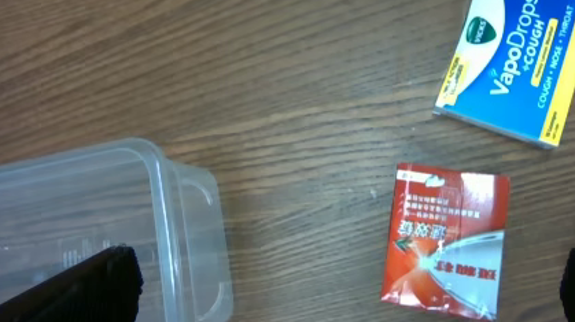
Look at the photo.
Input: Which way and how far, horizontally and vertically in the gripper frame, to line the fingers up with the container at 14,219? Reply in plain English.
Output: To center the container at 14,219 on the tool axis, the gripper moves 262 millimetres left and 153 millimetres down.
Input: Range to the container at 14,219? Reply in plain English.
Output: The distance from the camera to the container at 14,219 is 348 millimetres.
